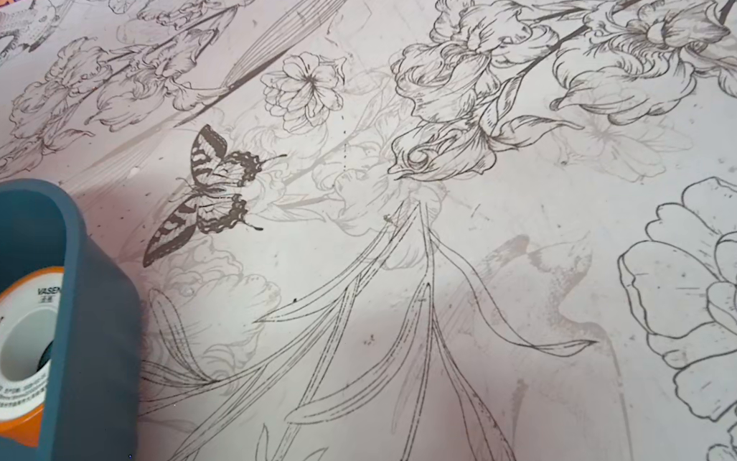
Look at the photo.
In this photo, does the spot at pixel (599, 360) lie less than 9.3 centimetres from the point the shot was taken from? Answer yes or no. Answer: No
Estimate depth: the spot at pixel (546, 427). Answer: 17.7 centimetres
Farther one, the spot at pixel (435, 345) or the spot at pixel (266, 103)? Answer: The spot at pixel (266, 103)
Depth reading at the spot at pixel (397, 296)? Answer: 21.4 centimetres
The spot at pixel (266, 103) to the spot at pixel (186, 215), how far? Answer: 8.2 centimetres
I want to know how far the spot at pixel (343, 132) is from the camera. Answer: 27.0 centimetres
